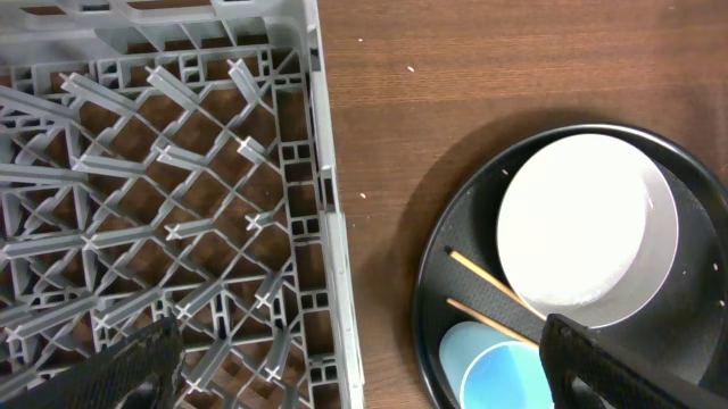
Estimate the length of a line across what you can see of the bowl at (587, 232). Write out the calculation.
Actual size ≈ 18.1 cm
Edges: (502, 204), (675, 253)
Size in pixels = √((675 - 502)² + (253 - 204)²) = 180 px
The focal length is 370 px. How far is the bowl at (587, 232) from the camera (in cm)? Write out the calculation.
Distance = focal length × actual size / size in pixels = 370 × 18.1 / 180 = 37.2 cm
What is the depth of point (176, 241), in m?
0.33
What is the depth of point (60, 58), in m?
0.31
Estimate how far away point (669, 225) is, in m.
0.36
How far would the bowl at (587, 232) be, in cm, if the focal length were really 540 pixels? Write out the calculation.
Distance = focal length × actual size / size in pixels = 540 × 18.1 / 180 = 54.3 cm
